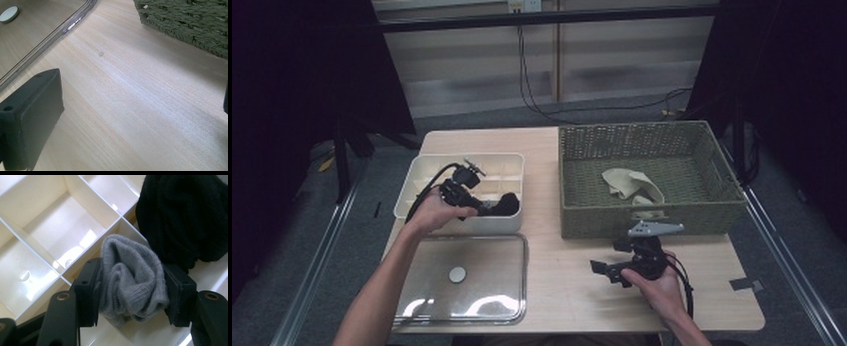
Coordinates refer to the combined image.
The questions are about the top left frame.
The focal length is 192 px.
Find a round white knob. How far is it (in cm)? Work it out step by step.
Pixel: (9, 14)
Endpoints: (0, 20), (19, 8)
Size in pixels = √((19 - 0)² + (20 - 8)²) = 22 px
Physical size ≈ 3.6 cm
Depth = focal length · physical size / size in pixels = 192 · 3.6 / 22 = 31.4 cm
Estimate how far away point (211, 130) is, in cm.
11.9
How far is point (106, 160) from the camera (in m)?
0.132
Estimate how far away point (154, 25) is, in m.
0.181
